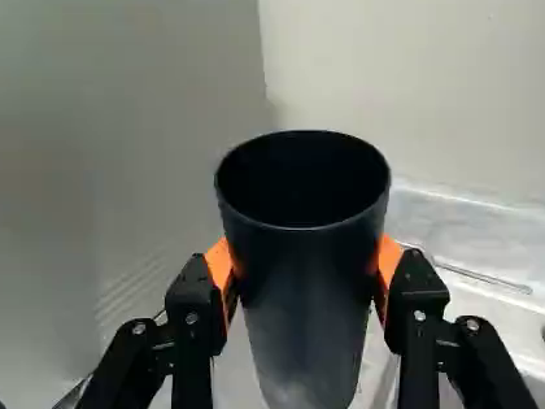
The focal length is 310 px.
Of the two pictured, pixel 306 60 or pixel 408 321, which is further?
pixel 306 60

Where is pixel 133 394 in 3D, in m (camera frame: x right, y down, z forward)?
(-0.049, 0.067, 0.119)

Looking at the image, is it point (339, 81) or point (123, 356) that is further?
point (339, 81)

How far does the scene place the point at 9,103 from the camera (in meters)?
0.197

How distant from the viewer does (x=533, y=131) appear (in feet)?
1.001

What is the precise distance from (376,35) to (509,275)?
0.336m

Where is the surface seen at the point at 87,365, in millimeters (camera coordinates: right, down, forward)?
(-157, 137, 290)

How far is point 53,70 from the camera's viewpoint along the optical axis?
210mm

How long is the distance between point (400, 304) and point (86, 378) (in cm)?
29.5

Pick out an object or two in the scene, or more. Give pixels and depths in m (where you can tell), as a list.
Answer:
- dark cup (310, 301)
- wall (460, 29): 0.301 m

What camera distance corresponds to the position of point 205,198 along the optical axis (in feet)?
1.131

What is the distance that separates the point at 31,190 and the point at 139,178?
0.077 m

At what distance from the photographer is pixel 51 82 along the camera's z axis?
0.211 meters

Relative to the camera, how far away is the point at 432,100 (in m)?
0.348

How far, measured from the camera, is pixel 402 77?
35.6 cm

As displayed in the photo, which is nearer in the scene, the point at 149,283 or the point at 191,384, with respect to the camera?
the point at 191,384

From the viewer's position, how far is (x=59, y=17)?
0.204 metres

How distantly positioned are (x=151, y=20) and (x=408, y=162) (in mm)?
332
